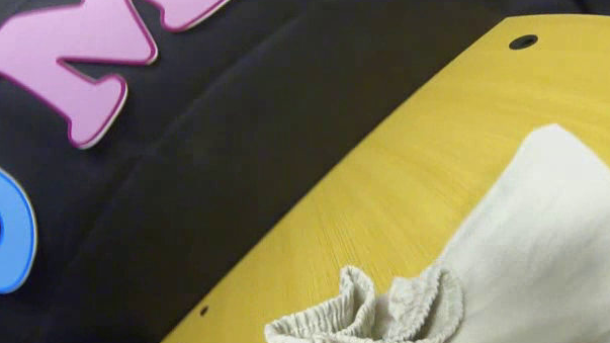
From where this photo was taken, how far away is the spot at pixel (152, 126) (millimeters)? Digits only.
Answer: 438
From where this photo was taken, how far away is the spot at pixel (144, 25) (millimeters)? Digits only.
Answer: 384
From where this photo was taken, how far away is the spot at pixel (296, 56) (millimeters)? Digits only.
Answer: 460
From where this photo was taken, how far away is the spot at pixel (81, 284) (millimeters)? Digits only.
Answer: 460
